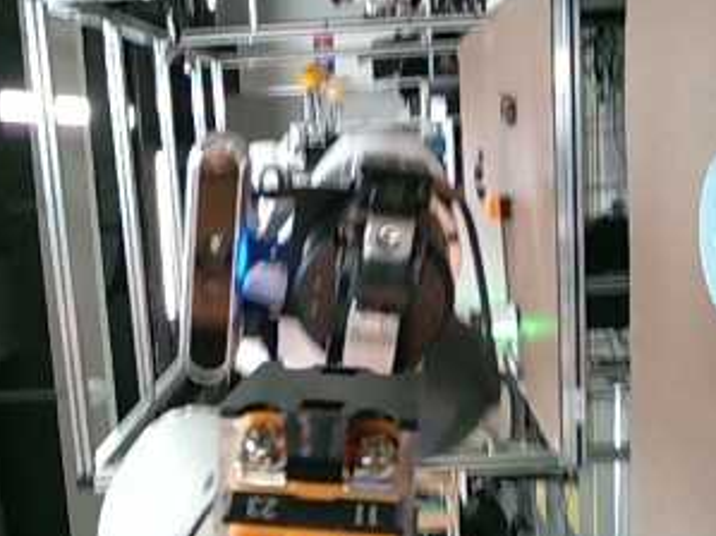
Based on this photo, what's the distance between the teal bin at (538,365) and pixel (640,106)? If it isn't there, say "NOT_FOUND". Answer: NOT_FOUND
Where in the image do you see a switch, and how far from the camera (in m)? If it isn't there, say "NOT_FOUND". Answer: (319,530), 0.132 metres
